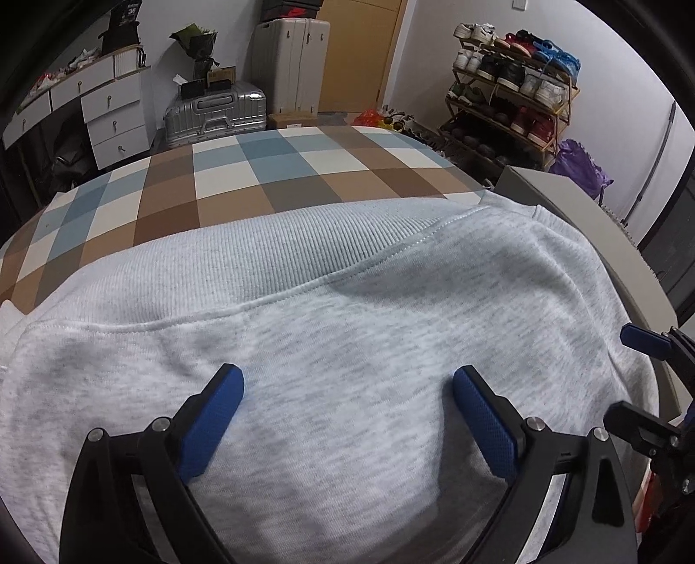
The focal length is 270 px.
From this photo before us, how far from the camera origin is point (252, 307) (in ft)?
0.35

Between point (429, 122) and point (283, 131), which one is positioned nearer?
point (283, 131)

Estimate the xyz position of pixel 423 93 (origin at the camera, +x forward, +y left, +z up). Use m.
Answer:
(1.429, -0.531, 1.438)

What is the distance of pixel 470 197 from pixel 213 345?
314 millimetres

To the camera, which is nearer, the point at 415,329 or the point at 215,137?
the point at 415,329

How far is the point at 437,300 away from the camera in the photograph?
4.68 inches

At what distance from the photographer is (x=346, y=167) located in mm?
276

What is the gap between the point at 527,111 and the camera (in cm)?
74.2

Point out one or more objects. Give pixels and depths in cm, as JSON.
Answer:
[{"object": "checked bedcover", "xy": [243, 178], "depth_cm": 23.4}, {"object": "shoe rack", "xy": [513, 95], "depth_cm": 77.7}]

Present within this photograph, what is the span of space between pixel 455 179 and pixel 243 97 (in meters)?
1.02

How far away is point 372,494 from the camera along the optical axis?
0.235 ft

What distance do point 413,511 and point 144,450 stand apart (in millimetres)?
89

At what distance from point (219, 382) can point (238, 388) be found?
1.0 cm

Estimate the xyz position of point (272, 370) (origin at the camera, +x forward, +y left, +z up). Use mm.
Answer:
(99, 30, -29)

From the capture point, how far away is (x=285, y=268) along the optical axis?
113mm

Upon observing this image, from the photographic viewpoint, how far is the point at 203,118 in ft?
2.60

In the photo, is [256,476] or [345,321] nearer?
[256,476]

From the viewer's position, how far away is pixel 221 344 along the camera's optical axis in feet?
0.32
